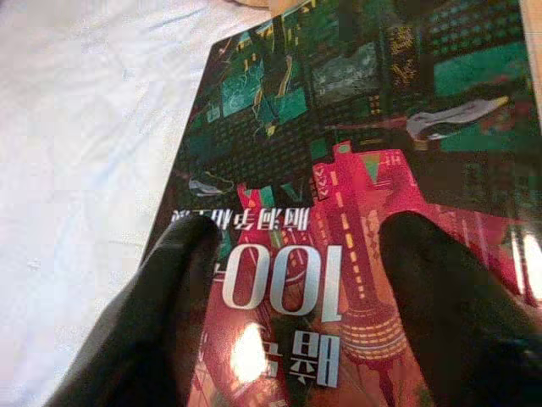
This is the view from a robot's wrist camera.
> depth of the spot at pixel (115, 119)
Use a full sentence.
The spot at pixel (115, 119) is at a depth of 234 millimetres.
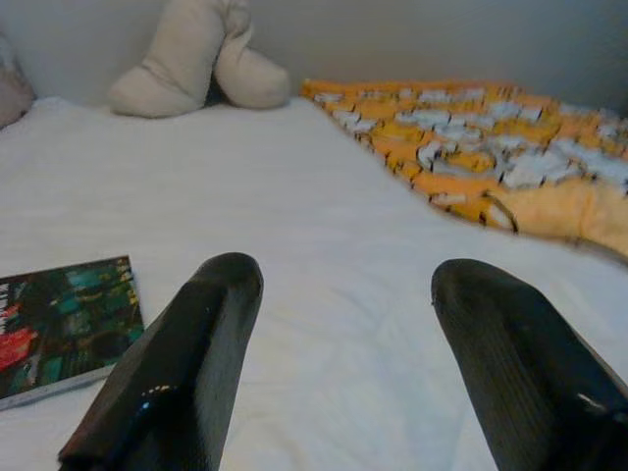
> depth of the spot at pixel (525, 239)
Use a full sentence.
The spot at pixel (525, 239) is at a depth of 523 millimetres.
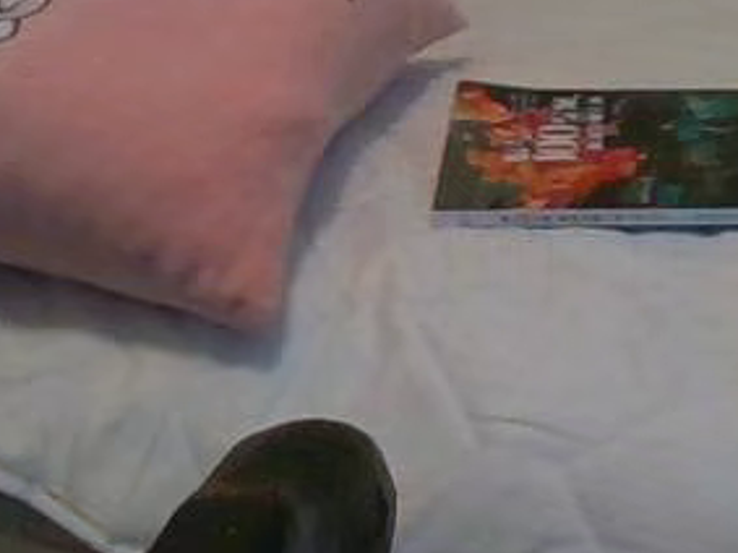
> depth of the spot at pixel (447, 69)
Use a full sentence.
The spot at pixel (447, 69) is at a depth of 761 millimetres.
